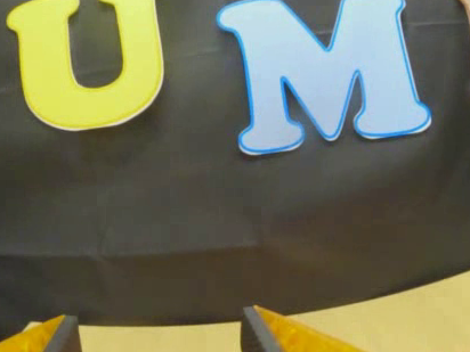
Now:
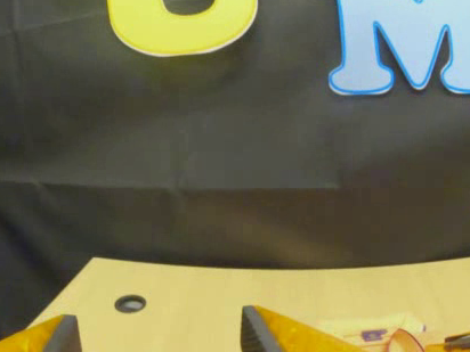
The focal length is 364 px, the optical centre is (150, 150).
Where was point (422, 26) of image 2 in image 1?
[332, 75]
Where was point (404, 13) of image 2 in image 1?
[312, 63]
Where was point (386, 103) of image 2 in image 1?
[298, 157]
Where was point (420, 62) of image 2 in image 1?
[331, 112]
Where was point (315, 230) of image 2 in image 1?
[239, 285]
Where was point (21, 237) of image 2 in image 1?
out of view
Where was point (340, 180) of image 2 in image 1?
[258, 236]
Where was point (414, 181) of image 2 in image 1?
[335, 229]
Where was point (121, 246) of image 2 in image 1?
[54, 311]
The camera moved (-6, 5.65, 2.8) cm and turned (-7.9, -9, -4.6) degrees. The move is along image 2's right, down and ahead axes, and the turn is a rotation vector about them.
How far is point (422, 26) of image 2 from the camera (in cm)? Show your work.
In image 1: (332, 75)
Lens distortion: too large to triangulate
Estimated depth ~ 53.9 cm
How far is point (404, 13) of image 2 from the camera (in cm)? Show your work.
In image 1: (312, 63)
Lens distortion: too large to triangulate
Estimated depth ~ 55.5 cm
